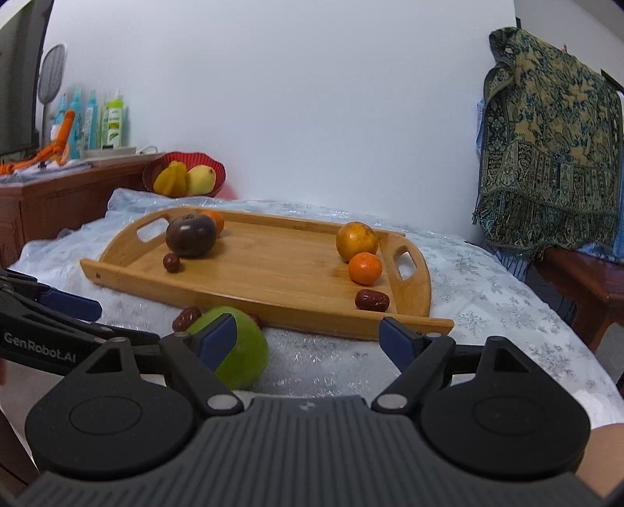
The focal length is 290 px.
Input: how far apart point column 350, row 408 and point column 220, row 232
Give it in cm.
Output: Approx. 38.9 cm.
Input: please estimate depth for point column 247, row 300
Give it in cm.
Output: Approx. 22.8 cm.
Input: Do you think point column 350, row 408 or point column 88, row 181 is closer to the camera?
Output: Point column 350, row 408.
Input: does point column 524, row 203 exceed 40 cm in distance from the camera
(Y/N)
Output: Y.
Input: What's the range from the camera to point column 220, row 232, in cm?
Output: Approx. 41.4 cm.
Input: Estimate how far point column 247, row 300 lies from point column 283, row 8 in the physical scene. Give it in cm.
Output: Approx. 83.1 cm.
